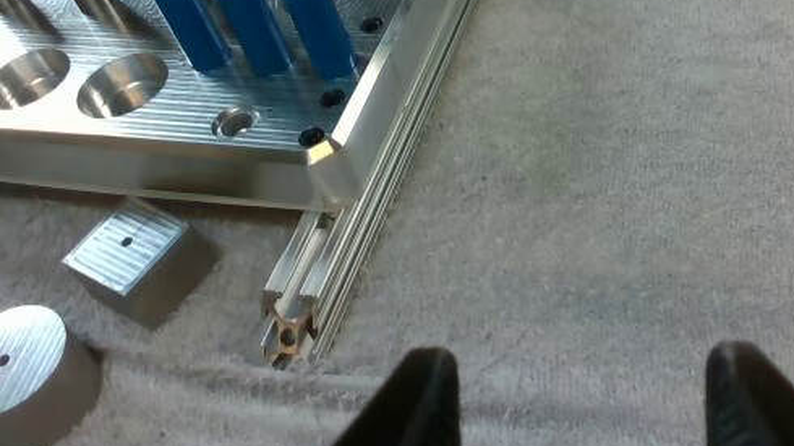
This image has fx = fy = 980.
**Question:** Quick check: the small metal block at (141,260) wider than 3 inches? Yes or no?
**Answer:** no

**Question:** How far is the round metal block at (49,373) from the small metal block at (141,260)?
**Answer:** roughly 2.1 inches

